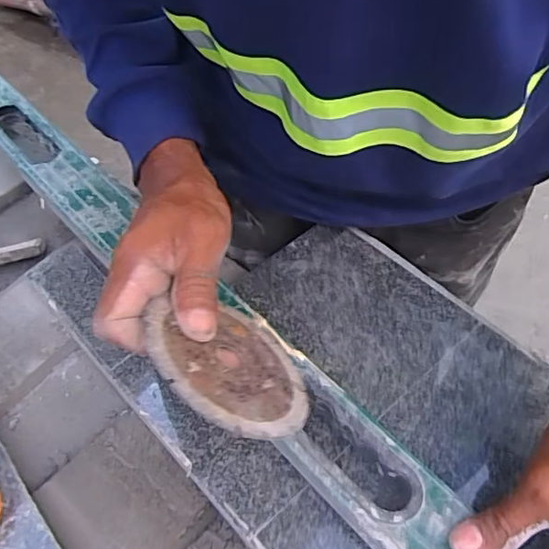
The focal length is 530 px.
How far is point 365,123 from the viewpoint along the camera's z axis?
1.066ft

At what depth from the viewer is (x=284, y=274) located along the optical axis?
465mm

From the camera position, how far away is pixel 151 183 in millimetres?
343

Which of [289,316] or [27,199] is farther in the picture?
[27,199]

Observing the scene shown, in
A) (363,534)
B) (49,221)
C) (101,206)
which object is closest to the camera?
(363,534)

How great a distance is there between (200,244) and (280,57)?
11.3cm

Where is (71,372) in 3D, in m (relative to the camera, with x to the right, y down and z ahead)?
(-0.176, 0.086, 0.447)

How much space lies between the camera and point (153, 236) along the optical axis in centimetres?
29.5

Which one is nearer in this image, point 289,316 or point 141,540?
point 141,540

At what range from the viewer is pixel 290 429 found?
27.7 centimetres

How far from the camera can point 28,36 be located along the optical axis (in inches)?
84.23

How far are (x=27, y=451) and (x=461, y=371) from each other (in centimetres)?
34.7

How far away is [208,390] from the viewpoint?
0.262 meters

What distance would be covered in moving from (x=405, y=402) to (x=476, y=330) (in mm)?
89

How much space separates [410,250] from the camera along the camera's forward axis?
0.514 meters

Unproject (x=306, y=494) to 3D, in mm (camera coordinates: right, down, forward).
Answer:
(21, 150, 348)

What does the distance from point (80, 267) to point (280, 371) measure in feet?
0.804

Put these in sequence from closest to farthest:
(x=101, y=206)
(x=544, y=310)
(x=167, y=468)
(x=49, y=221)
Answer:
(x=167, y=468) → (x=101, y=206) → (x=49, y=221) → (x=544, y=310)

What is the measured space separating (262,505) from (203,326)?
0.144 meters

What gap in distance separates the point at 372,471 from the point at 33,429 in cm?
27.1

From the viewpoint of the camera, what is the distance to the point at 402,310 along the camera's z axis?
439mm

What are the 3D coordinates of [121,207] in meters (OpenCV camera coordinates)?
(-0.140, -0.061, 0.485)

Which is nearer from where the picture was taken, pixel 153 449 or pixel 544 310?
pixel 153 449
